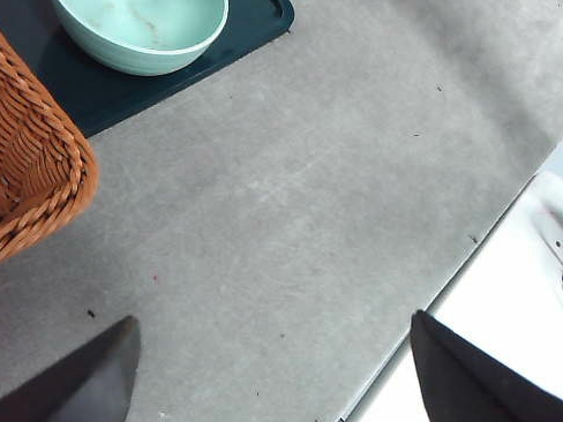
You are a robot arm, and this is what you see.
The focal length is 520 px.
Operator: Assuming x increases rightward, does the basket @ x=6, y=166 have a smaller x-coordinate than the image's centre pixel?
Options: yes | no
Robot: yes
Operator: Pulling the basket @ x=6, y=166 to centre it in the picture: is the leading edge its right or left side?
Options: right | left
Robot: right
